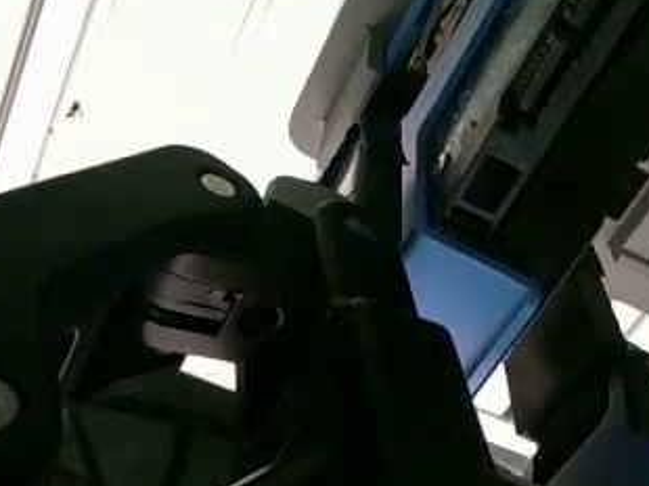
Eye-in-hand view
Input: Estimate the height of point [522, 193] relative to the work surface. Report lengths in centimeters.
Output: Around 15.8 cm.
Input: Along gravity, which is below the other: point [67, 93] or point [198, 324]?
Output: Point [67, 93].
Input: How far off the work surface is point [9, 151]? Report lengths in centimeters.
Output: Around 0.0 cm.
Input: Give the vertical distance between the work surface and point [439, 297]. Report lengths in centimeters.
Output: Around 16.2 cm.
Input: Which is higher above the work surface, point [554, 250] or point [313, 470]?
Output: Point [313, 470].
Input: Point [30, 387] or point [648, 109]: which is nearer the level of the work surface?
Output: Point [648, 109].
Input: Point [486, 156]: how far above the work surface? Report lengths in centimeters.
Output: Around 15.6 cm.
